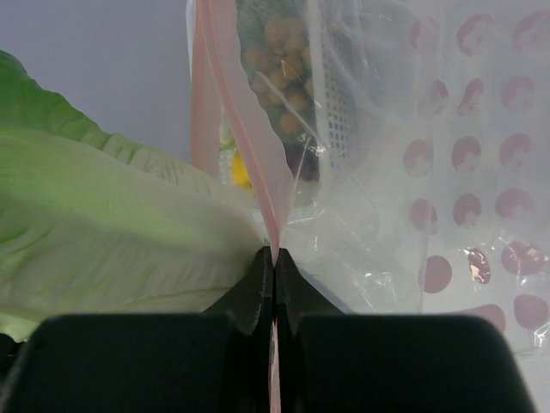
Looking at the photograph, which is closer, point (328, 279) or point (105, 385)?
point (105, 385)

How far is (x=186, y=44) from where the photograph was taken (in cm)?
58.9

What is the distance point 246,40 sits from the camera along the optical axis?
0.35 meters

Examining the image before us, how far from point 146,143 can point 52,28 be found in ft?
0.70

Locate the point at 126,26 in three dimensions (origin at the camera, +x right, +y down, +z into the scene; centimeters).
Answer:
(-23.9, -28.9, 52.4)

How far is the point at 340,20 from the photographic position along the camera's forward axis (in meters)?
0.33

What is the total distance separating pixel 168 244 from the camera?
141mm

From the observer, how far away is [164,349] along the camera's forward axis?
0.105 ft

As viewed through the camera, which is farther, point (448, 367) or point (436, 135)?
point (436, 135)

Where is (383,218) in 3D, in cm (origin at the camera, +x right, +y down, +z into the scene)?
(10.5, 0.8, 33.6)

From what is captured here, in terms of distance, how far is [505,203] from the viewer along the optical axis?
0.30 m

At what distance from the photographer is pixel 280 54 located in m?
0.35

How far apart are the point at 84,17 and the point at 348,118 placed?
1.407 feet

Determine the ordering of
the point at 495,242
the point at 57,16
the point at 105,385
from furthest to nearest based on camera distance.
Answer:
the point at 57,16 > the point at 495,242 > the point at 105,385

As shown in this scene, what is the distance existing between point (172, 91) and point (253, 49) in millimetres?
312

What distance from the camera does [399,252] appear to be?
330mm

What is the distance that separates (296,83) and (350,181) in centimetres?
11.4

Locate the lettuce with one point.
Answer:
(113, 242)
